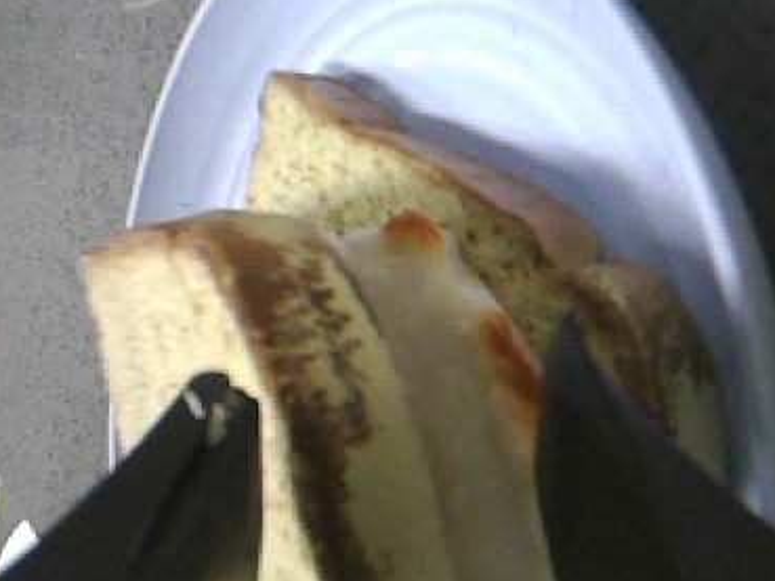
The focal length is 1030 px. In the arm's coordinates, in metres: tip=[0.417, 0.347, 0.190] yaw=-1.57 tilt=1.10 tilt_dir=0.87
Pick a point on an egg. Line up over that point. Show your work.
Egg: pixel (444, 353)
Going straight down, the gripper lands at: (692, 436)
Gap right in the image ~ -0.025 m
Gap up in the image ~ 0.012 m
Image right, in the arm's axes = (cos(yaw), sin(yaw)) = (cos(-1.57), sin(-1.57)) = (0.001, -1.000)
Image up, in the arm's axes = (-sin(yaw), cos(yaw)) = (1.000, 0.001)
Move = gap right * image right + gap up * image up = -0.025 * (0.001, -1.000) + 0.012 * (1.000, 0.001) = (0.012, 0.025) m
Target = tip + move = (0.417, 0.347) + (0.012, 0.025) = (0.429, 0.372) m
Length of the move = sqrt(0.012**2 + 0.025**2) = 0.028 m
Lined up before moving (within 0.02 m)? 0.028 >= 0.02, so no
